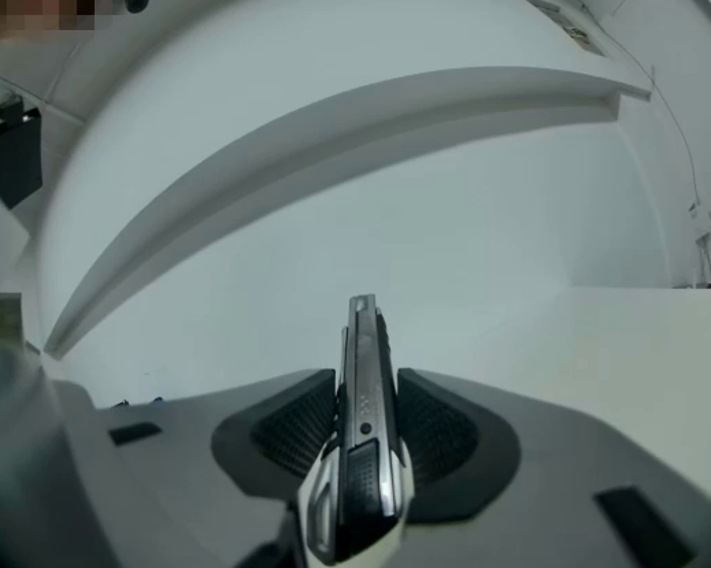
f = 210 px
- depth at point column 330, row 149: 544 mm
- point column 204, row 377 distance to camera: 642 mm
- viewer distance to point column 196, row 363: 640 mm
